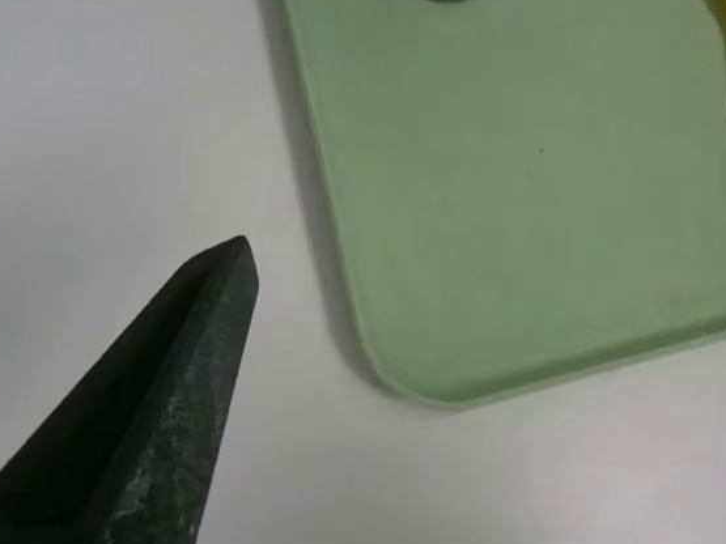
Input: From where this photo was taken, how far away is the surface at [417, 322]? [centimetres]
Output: ~30.7 cm.
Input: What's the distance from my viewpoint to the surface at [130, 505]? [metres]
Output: ~0.084 m.
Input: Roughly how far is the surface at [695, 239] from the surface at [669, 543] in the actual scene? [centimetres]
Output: ~12.3 cm.
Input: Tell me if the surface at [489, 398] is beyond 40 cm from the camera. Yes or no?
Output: No.
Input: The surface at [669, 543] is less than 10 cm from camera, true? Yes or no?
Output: No.
